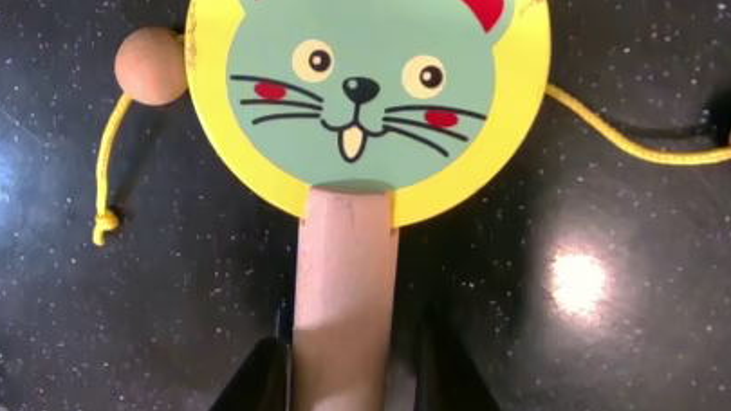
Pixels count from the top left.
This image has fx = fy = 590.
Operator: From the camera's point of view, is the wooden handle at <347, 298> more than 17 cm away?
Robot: no
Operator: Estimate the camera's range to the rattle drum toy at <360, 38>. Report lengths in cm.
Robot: approximately 6.9 cm
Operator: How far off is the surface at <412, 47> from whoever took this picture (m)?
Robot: approximately 0.069 m
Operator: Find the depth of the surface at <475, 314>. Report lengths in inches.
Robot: approximately 3.9 in
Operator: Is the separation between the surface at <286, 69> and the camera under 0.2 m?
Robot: yes
